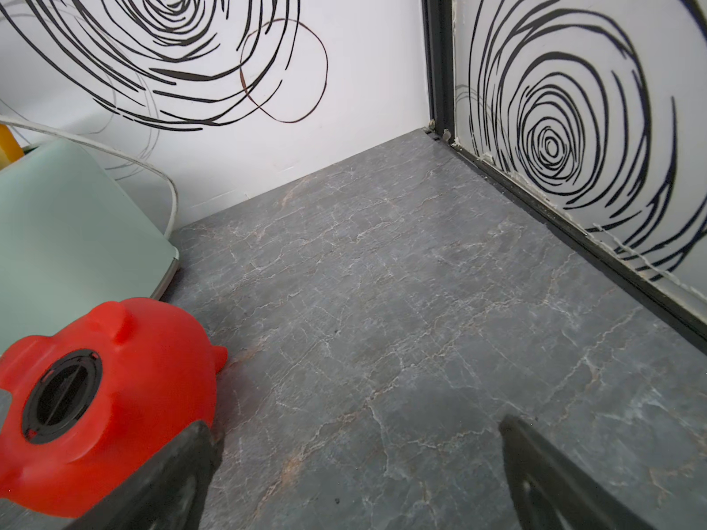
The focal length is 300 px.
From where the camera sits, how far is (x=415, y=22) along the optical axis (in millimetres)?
409

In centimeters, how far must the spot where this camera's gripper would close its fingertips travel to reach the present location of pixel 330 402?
12.5

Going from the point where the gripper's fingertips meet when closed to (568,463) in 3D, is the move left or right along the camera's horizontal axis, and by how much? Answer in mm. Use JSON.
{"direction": "right", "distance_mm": 51}

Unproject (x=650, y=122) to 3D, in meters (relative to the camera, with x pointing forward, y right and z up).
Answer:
(0.211, 0.214, 0.096)

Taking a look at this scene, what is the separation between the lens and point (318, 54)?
0.41m

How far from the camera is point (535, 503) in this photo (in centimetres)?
8.0

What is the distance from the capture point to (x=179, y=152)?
439mm

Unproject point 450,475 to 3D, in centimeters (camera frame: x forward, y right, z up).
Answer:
(16.6, 5.4, -11.0)

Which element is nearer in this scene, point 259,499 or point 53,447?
point 53,447

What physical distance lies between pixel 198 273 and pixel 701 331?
0.47m

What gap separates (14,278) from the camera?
0.752 ft

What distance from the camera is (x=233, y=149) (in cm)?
45.1

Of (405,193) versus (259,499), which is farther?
(405,193)

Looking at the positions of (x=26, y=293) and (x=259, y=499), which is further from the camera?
(x=26, y=293)

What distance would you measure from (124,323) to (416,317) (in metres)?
0.19

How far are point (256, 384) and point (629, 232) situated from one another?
339 mm

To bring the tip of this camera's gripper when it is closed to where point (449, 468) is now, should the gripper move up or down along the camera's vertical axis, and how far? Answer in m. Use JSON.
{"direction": "down", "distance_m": 0.057}

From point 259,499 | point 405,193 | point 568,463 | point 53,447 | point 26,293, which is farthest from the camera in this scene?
point 405,193

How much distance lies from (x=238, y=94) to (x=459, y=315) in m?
0.40

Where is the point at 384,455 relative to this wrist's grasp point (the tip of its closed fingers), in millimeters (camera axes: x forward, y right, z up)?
(86, 18, -58)

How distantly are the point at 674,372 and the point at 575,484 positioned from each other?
17.0 cm

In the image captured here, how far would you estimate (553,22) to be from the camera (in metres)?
0.26

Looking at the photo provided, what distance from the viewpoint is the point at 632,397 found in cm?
16.6

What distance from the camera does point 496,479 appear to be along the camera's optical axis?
15.9 centimetres

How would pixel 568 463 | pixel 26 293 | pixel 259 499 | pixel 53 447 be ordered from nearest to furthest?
pixel 568 463 < pixel 53 447 < pixel 259 499 < pixel 26 293

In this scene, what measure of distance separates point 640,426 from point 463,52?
42.6cm

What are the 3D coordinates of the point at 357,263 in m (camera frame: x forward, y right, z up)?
(0.299, 0.004, 0.001)
